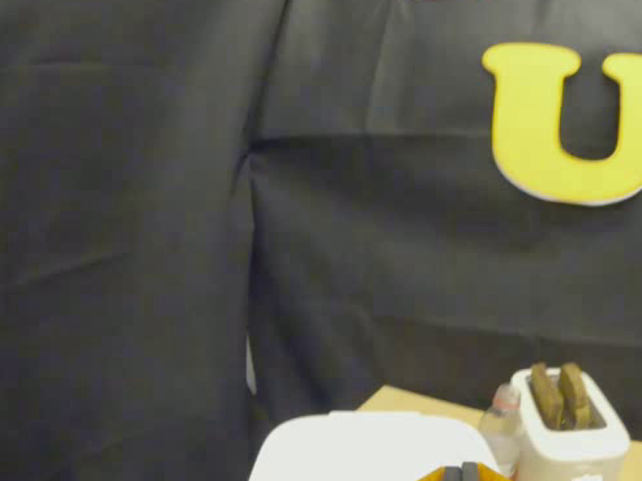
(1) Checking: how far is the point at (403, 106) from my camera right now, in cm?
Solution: 79.5 cm
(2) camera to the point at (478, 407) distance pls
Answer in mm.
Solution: 758 mm
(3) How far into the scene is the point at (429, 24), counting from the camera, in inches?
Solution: 29.7 in
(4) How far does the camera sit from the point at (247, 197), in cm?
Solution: 98.3 cm
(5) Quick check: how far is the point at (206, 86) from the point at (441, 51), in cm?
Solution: 50.2 cm
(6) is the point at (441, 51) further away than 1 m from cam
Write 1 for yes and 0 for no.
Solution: 0
